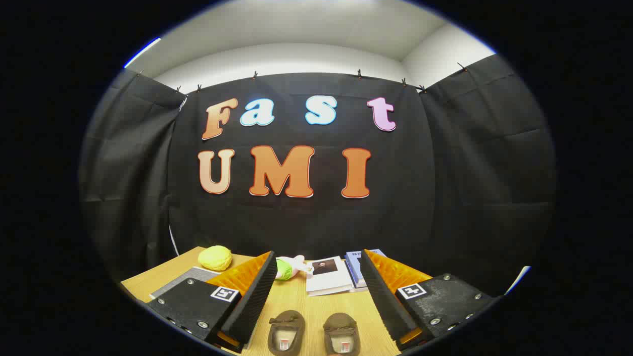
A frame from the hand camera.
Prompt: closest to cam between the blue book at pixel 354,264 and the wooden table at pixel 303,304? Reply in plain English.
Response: For the blue book at pixel 354,264 versus the wooden table at pixel 303,304, closer to the camera is the wooden table.

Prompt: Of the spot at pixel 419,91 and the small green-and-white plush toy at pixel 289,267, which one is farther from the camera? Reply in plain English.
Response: Measured from the camera, the farther of the small green-and-white plush toy at pixel 289,267 and the spot at pixel 419,91 is the spot at pixel 419,91.

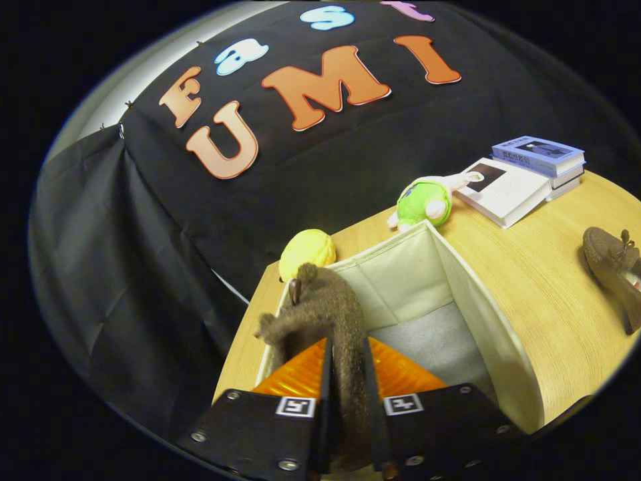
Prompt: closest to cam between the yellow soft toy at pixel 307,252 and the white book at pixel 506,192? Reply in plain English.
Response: For the yellow soft toy at pixel 307,252 versus the white book at pixel 506,192, closer to the camera is the white book.

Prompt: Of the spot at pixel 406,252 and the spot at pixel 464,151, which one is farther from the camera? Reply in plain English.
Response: Measured from the camera, the farther of the spot at pixel 464,151 and the spot at pixel 406,252 is the spot at pixel 464,151.

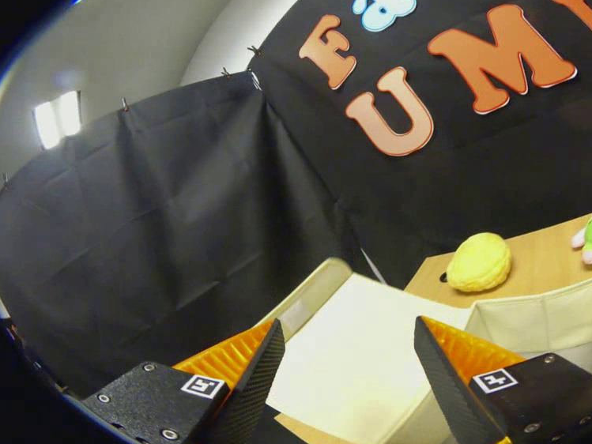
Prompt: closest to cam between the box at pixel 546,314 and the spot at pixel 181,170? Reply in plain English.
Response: For the box at pixel 546,314 versus the spot at pixel 181,170, closer to the camera is the box at pixel 546,314.

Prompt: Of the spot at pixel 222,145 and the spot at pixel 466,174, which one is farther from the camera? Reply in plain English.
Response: Measured from the camera, the farther of the spot at pixel 466,174 and the spot at pixel 222,145 is the spot at pixel 222,145.

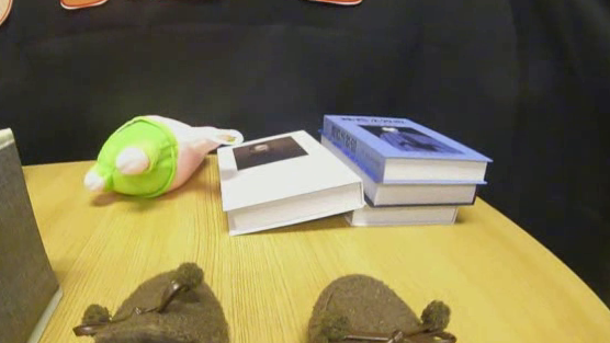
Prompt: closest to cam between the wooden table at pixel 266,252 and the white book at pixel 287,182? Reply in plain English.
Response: For the wooden table at pixel 266,252 versus the white book at pixel 287,182, closer to the camera is the wooden table.

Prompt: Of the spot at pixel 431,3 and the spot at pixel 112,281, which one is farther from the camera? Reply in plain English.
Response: Measured from the camera, the farther of the spot at pixel 112,281 and the spot at pixel 431,3 is the spot at pixel 431,3.

